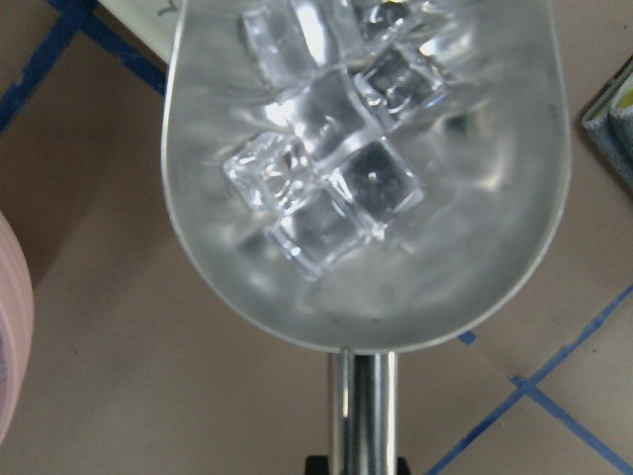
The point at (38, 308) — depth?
about 27.1 centimetres
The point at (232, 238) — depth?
about 12.7 centimetres
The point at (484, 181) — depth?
about 13.7 centimetres
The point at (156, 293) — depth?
about 28.1 centimetres
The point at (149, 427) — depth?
about 31.6 centimetres
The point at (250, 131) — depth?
about 13.5 centimetres
